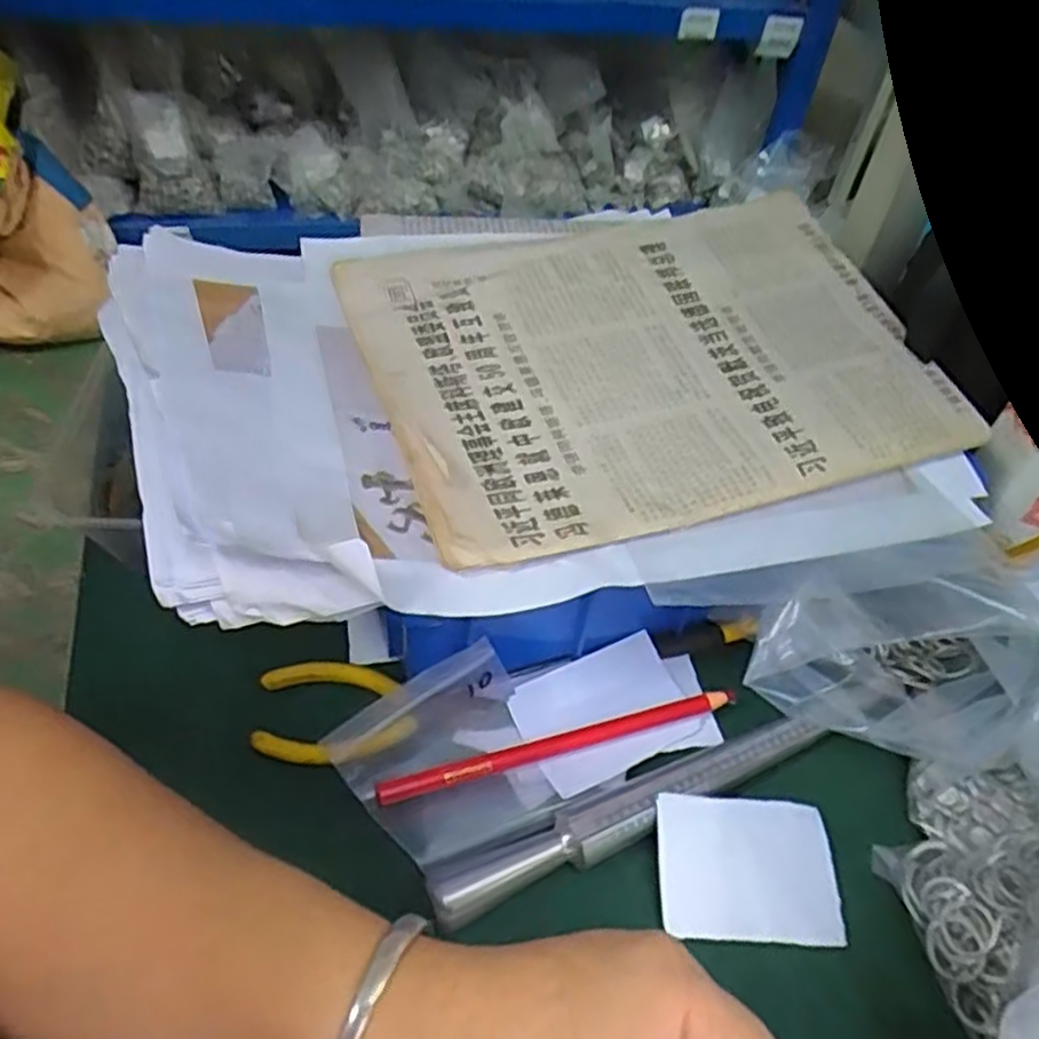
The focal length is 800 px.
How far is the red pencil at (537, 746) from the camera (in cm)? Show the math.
Edges: (375, 797), (733, 696)
Physical size across the line of sight ≈ 16.3 cm
Size in pixels = √((733 - 375)² + (797 - 696)²) = 372 px
Distance = focal length · physical size / size in pixels = 800 · 16.3 / 372 = 35.1 cm
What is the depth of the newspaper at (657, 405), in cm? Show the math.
Edges: (332, 269), (986, 438)
Physical size across the line of sight ≈ 32.3 cm
Size in pixels = √((986 - 332)² + (438 - 269)²) = 675 px
Distance = focal length · physical size / size in pixels = 800 · 32.3 / 675 = 38.3 cm
